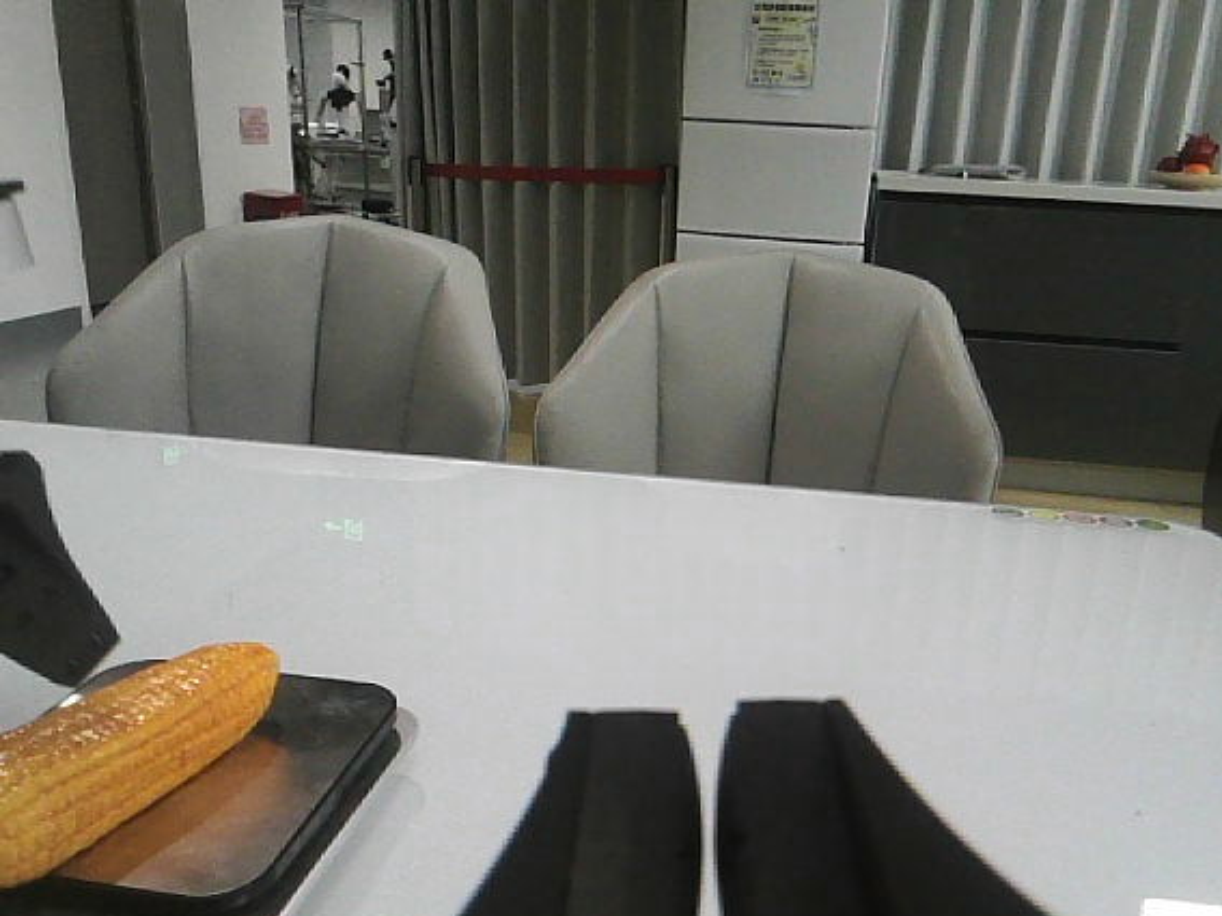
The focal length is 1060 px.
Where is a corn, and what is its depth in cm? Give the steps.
Pixel: (98, 759)
Endpoints: (102, 691), (152, 800)
Span in pixels = √((152 - 102)² + (800 - 691)²) = 120 px
Physical span ≈ 4.3 cm
Depth = focal length × physical span / span in pixels = 1060 × 4.3 / 120 = 38.0 cm
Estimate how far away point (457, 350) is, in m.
1.137
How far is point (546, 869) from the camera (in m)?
0.090
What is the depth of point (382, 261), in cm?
120.6
